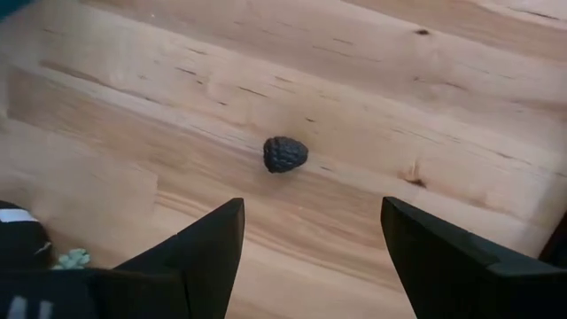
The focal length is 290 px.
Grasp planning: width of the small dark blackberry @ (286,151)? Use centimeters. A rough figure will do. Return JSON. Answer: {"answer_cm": 3}
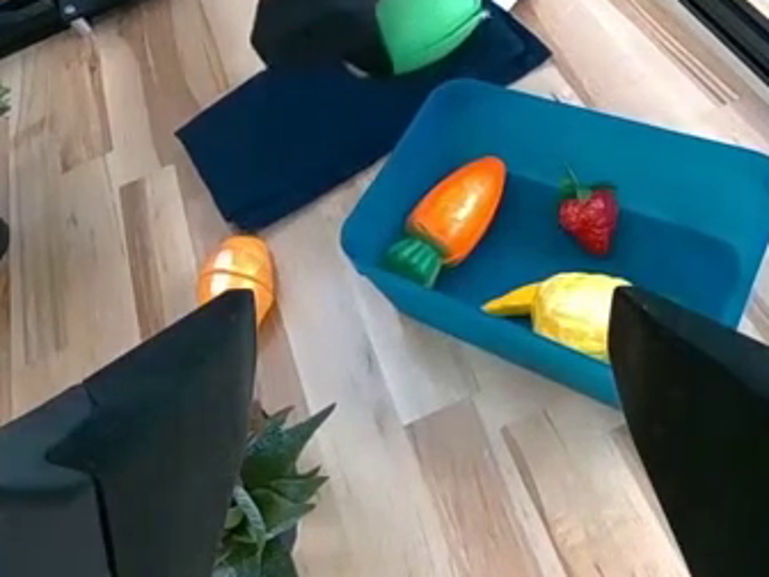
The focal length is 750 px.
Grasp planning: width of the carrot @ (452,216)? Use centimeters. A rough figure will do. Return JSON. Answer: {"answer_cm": 4}
